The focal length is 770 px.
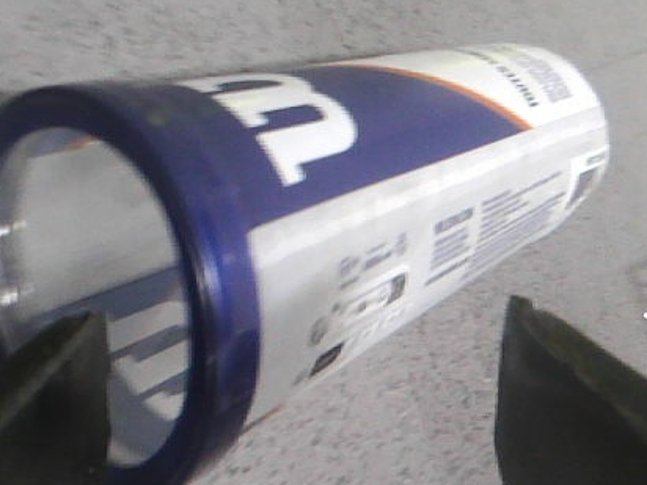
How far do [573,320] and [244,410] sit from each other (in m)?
0.29

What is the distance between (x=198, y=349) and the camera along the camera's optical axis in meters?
0.12

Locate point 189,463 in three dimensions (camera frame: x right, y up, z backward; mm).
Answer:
(-23, -37, -133)

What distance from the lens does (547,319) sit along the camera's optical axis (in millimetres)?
107

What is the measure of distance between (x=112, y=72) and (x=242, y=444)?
0.11m

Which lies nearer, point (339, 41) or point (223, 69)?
point (223, 69)

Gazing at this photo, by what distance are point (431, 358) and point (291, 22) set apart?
0.13m

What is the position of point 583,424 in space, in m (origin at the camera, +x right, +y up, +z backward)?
(0.029, -0.020, -0.090)

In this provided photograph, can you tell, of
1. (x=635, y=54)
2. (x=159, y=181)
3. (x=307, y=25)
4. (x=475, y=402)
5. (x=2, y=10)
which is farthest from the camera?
(x=635, y=54)

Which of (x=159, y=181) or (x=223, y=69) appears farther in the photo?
(x=223, y=69)

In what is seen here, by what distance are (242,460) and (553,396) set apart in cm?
13.5

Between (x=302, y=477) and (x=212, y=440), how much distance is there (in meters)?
0.11

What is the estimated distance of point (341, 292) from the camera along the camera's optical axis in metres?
0.15

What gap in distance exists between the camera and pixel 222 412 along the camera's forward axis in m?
0.13

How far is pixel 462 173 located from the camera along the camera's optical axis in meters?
0.19

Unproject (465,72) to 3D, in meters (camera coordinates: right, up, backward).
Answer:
(0.041, 0.049, -0.220)

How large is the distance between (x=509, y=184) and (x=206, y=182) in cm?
11.0

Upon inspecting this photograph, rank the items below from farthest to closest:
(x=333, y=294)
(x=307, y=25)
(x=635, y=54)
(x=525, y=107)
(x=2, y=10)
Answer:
1. (x=635, y=54)
2. (x=307, y=25)
3. (x=525, y=107)
4. (x=2, y=10)
5. (x=333, y=294)

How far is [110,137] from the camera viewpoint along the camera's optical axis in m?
0.13

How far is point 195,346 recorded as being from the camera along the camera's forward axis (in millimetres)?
125

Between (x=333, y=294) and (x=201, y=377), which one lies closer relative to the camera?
(x=201, y=377)

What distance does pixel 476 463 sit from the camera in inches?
11.79

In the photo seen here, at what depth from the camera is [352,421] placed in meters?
0.25
